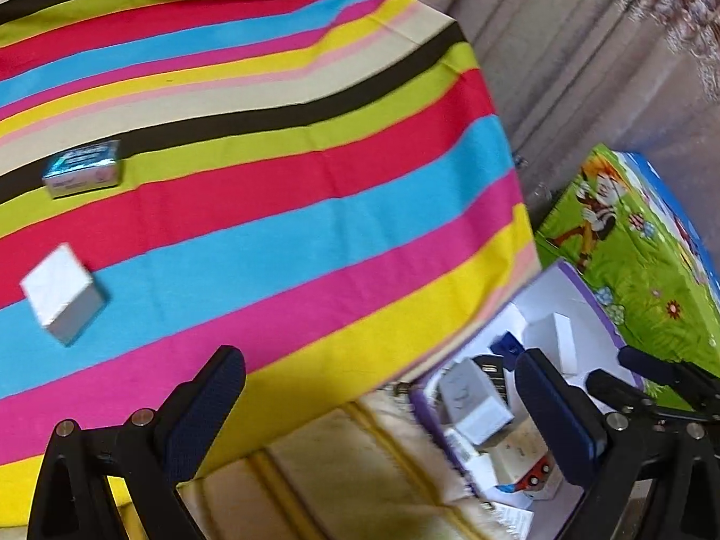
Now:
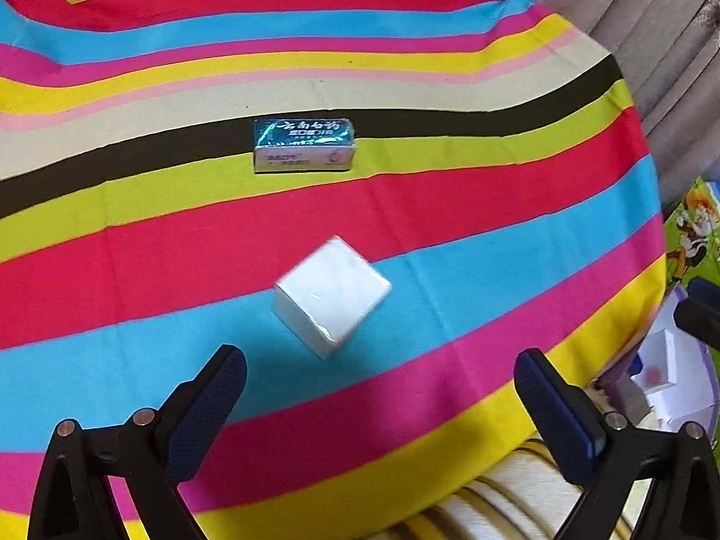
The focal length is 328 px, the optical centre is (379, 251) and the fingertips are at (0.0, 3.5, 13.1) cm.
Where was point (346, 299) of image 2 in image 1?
[52, 294]
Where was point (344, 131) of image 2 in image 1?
[109, 151]
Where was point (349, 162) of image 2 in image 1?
[116, 177]
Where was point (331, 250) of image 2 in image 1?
[57, 255]
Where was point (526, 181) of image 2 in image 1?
[320, 166]
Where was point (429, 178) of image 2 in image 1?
[196, 179]
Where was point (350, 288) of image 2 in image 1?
[57, 285]
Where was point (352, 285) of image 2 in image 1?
[59, 282]
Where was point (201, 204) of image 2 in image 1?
[12, 231]
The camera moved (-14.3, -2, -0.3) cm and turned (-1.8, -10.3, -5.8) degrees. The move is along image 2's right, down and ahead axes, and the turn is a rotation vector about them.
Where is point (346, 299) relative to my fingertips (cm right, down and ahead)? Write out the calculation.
In image 1: (52, 294)
Lens distortion: too large to triangulate
Depth by eye ≈ 14.7 cm
Right of the camera = (x - centre x) · depth / focal length = (346 - 379) · 14.7 / 328 = -1.5 cm
Down from the camera = (y - centre y) · depth / focal length = (299 - 251) · 14.7 / 328 = 2.2 cm
Offset = (right, down, depth) - fingertips = (-1.5, 2.2, 14.7) - (0.0, 3.5, 13.1) = (-1.5, -1.3, 1.6) cm
Would the fingertips close on that exact spot? no
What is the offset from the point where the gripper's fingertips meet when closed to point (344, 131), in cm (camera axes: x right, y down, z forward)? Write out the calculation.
In image 1: (109, 151)
Lens distortion: too large to triangulate
Depth by eye ≈ 21.6 cm
Right of the camera ≈ -2.4 cm
Down from the camera ≈ -8.4 cm
Offset = (right, down, depth) - fingertips = (-2.4, -8.4, 21.6) - (0.0, 3.5, 13.1) = (-2.4, -11.9, 8.5) cm
Would the fingertips close on that exact spot? no
